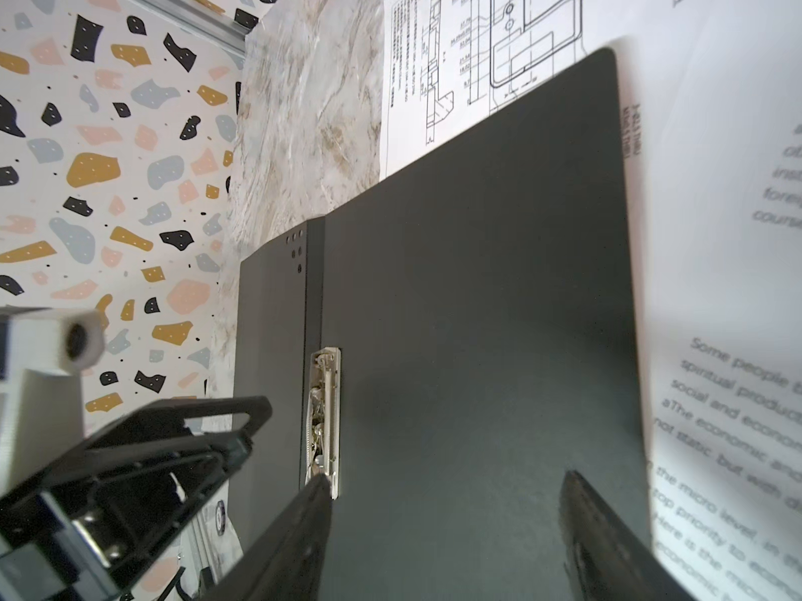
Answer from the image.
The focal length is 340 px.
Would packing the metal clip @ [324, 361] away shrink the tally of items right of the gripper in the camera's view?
no
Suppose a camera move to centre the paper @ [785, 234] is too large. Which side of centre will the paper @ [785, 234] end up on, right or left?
left
